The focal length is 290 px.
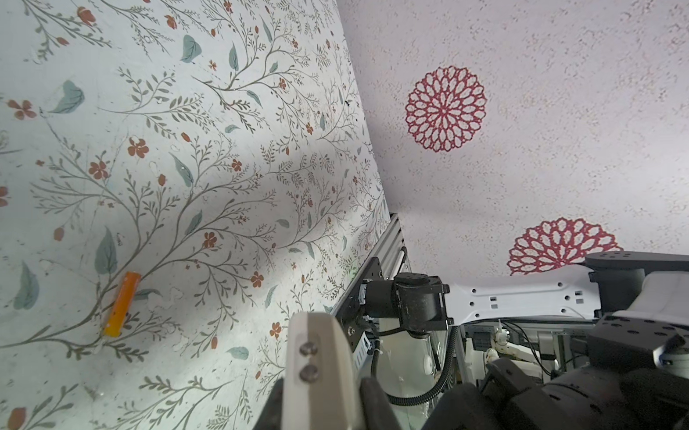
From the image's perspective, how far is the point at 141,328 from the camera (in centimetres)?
21.6

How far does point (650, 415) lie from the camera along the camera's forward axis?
178 millimetres

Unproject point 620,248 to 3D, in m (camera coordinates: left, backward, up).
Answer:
(-0.565, -0.643, -0.066)

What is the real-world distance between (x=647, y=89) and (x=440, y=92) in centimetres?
34.3

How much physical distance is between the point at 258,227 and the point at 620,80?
2.210ft

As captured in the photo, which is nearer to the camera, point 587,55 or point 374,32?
point 587,55

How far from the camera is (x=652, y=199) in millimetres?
600

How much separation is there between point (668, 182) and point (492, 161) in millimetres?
289

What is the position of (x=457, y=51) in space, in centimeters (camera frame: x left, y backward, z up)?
(-23.3, -64.5, 32.0)

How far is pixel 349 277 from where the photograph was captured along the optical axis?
0.523 metres

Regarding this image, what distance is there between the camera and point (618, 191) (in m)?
0.615

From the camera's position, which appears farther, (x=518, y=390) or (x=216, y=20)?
(x=216, y=20)

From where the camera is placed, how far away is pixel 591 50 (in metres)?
0.567

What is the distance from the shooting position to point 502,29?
0.606 metres

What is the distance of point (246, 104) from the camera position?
1.164 ft

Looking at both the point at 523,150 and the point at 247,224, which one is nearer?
the point at 247,224

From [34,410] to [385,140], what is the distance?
72.1 centimetres

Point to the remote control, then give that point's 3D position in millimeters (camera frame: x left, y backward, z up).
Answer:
[318,398], at (6, -67, -40)
